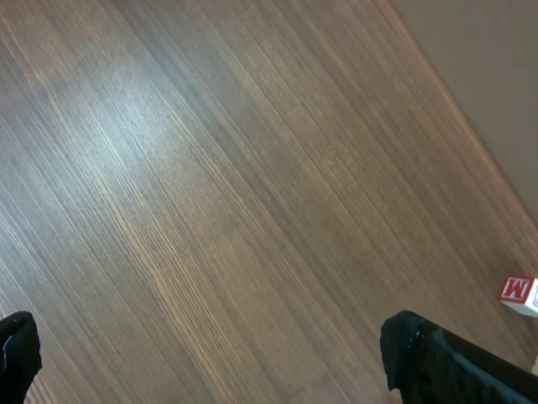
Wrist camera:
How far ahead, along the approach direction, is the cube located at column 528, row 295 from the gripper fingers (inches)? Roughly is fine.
Around 8 inches
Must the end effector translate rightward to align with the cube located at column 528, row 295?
Yes
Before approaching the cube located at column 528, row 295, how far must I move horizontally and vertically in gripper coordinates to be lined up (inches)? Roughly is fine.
Right: 12 inches, down: 6 inches
